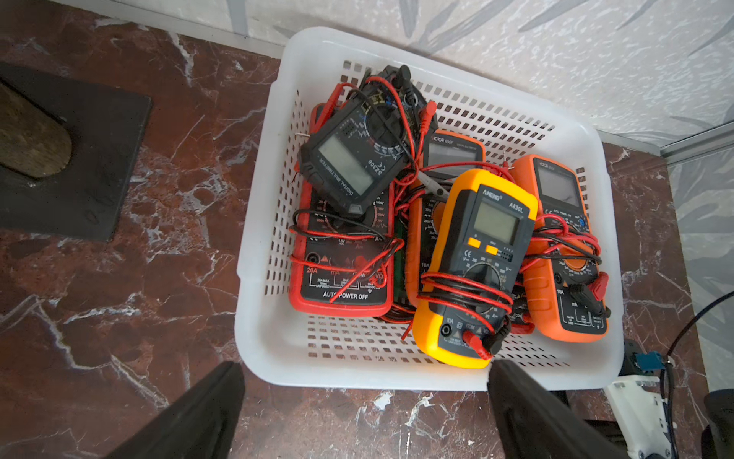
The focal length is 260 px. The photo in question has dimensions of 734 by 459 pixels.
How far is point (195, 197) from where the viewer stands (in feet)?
0.877

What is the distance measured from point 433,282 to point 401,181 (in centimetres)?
9.7

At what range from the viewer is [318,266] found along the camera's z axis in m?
0.197

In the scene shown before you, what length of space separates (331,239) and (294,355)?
8.5cm

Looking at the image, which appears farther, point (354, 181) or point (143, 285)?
point (143, 285)

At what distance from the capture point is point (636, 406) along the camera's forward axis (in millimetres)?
248

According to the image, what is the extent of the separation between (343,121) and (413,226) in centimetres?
11.1

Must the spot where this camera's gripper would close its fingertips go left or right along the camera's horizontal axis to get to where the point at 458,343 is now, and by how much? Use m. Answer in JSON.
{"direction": "right", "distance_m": 0.070}

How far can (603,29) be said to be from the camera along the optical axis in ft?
1.022

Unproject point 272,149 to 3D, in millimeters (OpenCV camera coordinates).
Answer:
(-69, -54, 190)

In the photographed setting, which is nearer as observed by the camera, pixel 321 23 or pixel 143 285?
pixel 143 285

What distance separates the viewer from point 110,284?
23.6 cm

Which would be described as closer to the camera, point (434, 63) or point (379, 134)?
point (379, 134)

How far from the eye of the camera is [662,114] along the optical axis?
0.448 meters

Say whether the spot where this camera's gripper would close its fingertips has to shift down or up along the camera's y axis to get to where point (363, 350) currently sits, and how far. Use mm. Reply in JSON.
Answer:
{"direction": "down", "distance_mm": 44}

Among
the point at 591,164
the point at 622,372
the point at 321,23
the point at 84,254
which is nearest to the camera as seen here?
the point at 84,254

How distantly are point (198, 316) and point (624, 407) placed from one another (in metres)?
0.419

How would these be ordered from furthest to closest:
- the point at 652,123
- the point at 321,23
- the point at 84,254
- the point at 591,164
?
the point at 652,123 → the point at 321,23 → the point at 591,164 → the point at 84,254

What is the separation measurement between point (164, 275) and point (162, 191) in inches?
3.15

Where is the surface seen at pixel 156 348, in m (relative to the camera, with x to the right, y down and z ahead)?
(-0.193, 0.104, 0.236)

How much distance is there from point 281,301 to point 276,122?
0.133 meters

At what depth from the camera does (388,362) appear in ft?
0.636

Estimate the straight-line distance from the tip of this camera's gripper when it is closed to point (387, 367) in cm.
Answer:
10.6

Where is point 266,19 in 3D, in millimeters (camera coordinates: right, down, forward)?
(-120, -238, 313)

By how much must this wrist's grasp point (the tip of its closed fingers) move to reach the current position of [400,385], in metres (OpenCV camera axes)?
(0.025, 0.056, 0.090)

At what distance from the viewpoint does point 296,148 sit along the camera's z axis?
0.228 meters

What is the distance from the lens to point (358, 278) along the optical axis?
202mm
